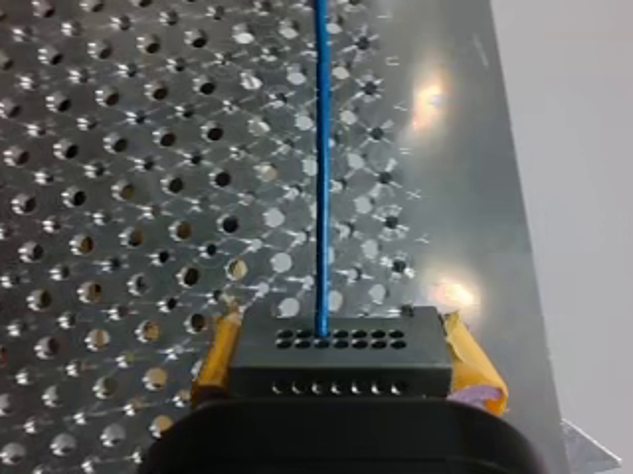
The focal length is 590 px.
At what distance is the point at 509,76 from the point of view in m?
0.276

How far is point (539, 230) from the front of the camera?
277 millimetres

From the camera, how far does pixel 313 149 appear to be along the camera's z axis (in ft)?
0.857

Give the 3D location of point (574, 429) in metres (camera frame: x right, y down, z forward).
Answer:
(0.123, 0.092, 0.281)

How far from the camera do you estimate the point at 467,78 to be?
270 mm

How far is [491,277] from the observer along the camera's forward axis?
265 mm

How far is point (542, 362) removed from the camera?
0.869ft

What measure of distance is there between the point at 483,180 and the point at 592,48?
86mm

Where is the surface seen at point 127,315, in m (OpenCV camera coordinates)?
(-0.079, 0.033, 0.250)

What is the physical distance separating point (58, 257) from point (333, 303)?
116mm

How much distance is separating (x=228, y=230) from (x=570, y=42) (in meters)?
0.182

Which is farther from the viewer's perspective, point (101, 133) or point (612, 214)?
point (612, 214)

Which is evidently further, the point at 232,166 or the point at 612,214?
the point at 612,214

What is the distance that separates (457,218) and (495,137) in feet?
0.134

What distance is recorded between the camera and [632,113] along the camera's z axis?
0.934 feet

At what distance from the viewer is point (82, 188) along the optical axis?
0.251 m

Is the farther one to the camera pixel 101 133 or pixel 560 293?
pixel 560 293

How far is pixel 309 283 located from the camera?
0.258m

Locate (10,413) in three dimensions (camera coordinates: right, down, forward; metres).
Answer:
(-0.124, 0.072, 0.243)

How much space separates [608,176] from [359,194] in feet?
0.400

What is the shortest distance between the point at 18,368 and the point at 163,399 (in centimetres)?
5.9
